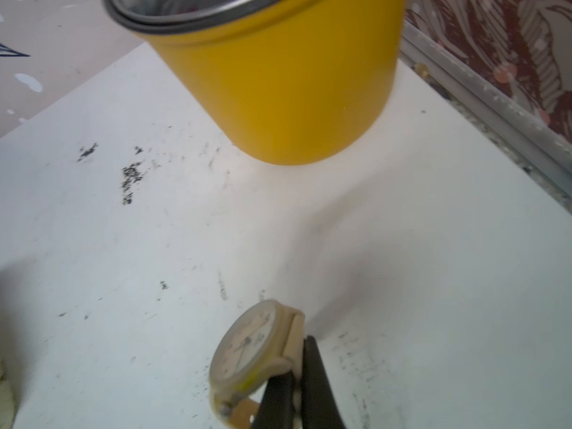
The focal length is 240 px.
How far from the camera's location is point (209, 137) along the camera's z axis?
25.0cm

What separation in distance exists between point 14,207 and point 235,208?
0.30 m

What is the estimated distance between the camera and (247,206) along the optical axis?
207 millimetres

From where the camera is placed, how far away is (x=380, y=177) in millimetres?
180

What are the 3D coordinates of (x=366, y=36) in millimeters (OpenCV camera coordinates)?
(40, -82, 116)

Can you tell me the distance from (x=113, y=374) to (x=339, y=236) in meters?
0.20

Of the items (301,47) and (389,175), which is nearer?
(301,47)

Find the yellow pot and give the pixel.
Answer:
(283, 82)

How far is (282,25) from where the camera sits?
0.315 feet

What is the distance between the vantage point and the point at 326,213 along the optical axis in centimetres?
18.3

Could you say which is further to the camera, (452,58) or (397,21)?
(452,58)

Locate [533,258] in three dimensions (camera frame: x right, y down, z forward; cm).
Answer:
(14.6, 2.4, 13.4)

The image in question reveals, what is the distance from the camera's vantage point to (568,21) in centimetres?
14.6

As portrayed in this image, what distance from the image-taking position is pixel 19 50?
13.60 inches

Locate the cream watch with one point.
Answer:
(248, 349)

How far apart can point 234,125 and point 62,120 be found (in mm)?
340

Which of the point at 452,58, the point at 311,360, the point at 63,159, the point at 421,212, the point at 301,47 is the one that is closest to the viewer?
the point at 311,360

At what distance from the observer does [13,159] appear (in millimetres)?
349

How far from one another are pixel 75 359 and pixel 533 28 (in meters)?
0.42
